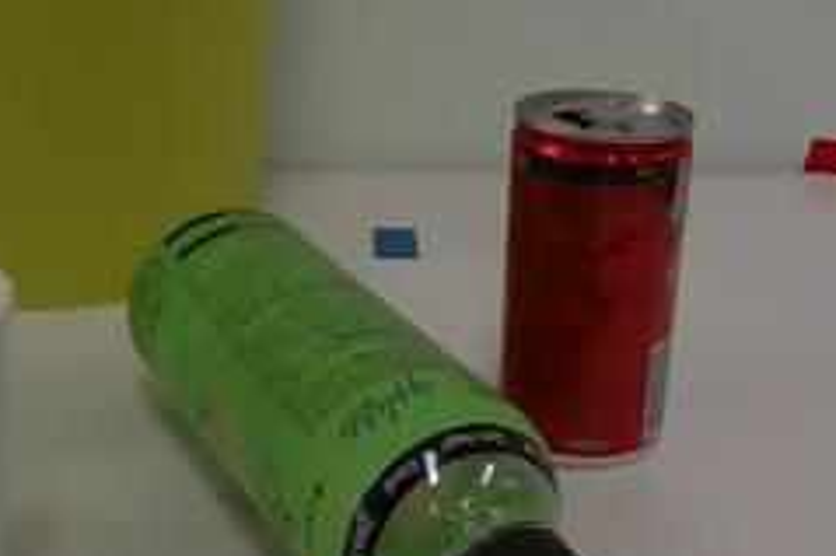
The true width of the upright red can is 50 mm.
The longest side of the upright red can is approximately 112 mm.
The range from the camera to the upright red can is 387 mm.
